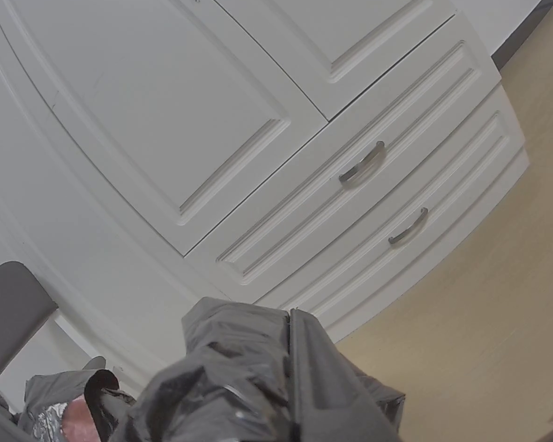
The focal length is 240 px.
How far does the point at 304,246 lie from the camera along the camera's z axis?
0.492m

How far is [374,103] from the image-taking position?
390 mm

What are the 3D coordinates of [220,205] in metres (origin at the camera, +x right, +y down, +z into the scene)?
(-0.107, -0.028, 0.462)

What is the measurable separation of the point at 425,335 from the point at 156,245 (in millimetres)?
599

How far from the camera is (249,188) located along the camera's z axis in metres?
0.451

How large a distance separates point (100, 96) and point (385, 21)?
0.577m

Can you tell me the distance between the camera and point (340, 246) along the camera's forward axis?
1.632 ft

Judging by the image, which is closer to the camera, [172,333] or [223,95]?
[223,95]

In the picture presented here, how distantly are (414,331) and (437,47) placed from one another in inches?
23.58

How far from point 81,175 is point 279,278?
0.482 m

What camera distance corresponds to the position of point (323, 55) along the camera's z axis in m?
0.365

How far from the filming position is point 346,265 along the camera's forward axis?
51.9 centimetres

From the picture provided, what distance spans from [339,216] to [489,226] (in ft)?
1.316

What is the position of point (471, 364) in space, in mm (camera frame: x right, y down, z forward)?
(340, 269, 329)

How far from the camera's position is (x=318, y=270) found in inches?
20.39

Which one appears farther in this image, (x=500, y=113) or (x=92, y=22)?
(x=500, y=113)

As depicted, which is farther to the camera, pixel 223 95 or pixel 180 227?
pixel 180 227

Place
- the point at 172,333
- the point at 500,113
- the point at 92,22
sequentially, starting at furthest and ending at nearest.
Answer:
the point at 172,333 → the point at 500,113 → the point at 92,22

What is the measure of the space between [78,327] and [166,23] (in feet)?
2.742

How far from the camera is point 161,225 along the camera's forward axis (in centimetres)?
47.5

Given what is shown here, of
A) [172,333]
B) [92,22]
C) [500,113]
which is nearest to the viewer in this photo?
[92,22]

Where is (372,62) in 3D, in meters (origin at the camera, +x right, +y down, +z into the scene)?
(0.176, -0.286, 0.368)

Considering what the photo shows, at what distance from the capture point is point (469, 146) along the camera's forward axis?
42.4 centimetres
